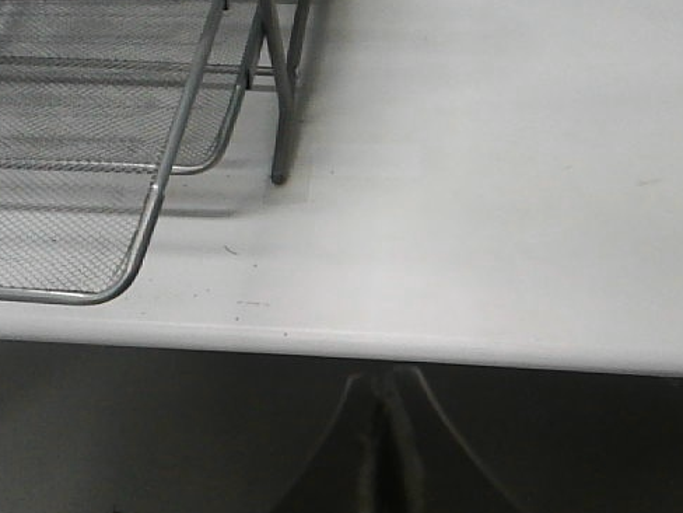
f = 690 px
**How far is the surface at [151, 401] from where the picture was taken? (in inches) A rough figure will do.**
46 in

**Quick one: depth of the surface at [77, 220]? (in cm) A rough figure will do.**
47 cm

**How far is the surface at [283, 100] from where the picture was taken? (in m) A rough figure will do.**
0.48 m

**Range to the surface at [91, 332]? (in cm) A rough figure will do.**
43 cm

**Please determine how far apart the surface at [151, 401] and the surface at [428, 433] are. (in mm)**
1140 mm

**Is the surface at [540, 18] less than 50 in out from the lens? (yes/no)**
Yes

